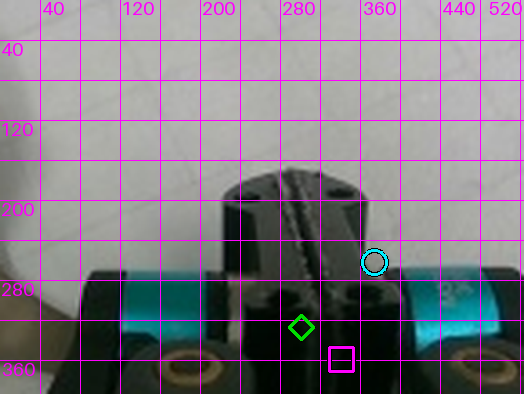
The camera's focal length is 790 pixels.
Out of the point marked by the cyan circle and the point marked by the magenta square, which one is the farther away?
Checking the point marked by the cyan circle against the point marked by the magenta square, the farther from the camera turns out to be the point marked by the cyan circle.
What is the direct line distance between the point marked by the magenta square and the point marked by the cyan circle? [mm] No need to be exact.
As the crow flies, the point marked by the magenta square to the point marked by the cyan circle is 42 millimeters.
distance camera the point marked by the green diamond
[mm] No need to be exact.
From the viewpoint of this photo, the point marked by the green diamond is 73 millimeters away.
